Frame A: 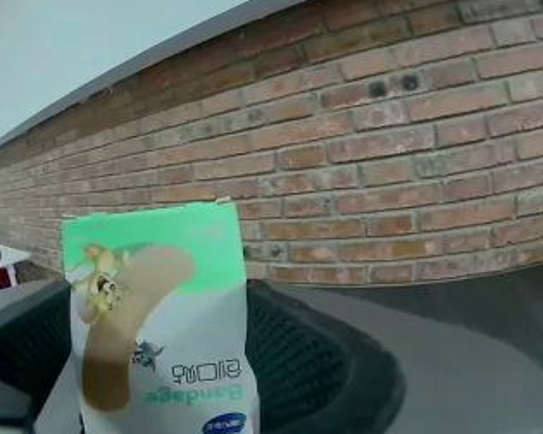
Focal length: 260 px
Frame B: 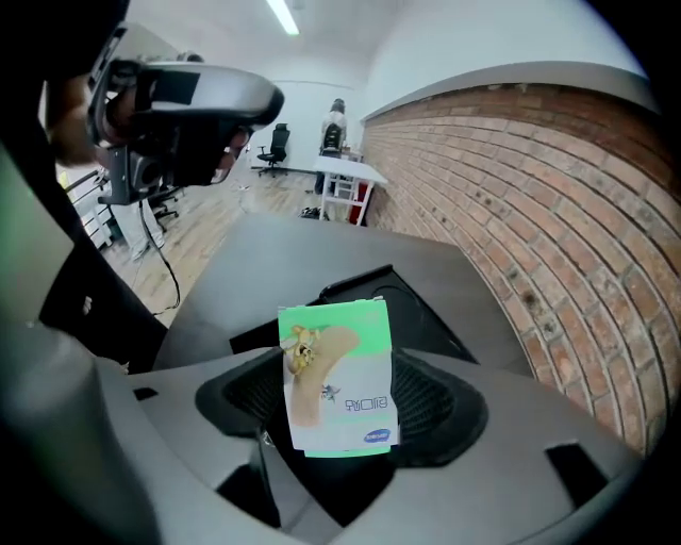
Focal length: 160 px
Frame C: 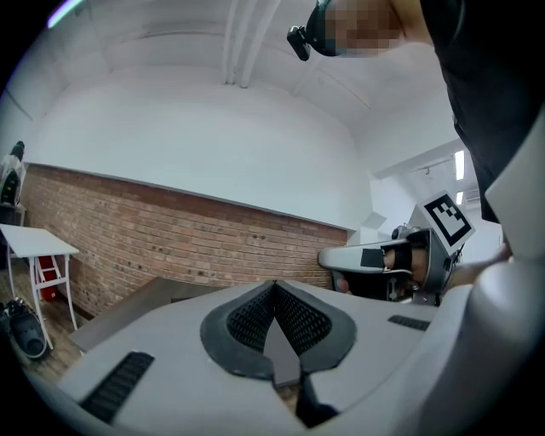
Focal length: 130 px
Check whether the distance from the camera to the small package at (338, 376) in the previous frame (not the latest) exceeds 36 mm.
yes
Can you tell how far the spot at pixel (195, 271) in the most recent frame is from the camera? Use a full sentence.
The camera is 825 mm from the spot at pixel (195, 271) in the most recent frame.
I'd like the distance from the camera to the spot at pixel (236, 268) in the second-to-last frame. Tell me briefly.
Depth: 302 mm.
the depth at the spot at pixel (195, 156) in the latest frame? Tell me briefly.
Maybe 807 mm.
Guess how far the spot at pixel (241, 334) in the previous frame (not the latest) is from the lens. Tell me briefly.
167 mm or so.
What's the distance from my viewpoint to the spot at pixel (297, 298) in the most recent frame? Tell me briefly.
I'd estimate 78 mm.
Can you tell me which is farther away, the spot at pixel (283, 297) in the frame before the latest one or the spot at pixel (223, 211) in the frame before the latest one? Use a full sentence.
It would be the spot at pixel (223, 211) in the frame before the latest one.
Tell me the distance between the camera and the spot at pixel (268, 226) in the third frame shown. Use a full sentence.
The camera is 1082 mm from the spot at pixel (268, 226) in the third frame shown.
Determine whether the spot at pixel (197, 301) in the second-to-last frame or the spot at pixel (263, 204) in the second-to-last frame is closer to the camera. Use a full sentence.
The spot at pixel (197, 301) in the second-to-last frame is in front.
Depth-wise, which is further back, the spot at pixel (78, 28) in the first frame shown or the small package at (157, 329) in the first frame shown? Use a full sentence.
The spot at pixel (78, 28) in the first frame shown is further.
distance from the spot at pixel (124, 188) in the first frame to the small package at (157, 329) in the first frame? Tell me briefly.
About 841 mm.
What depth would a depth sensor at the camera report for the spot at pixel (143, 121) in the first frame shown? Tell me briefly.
That's 692 mm.
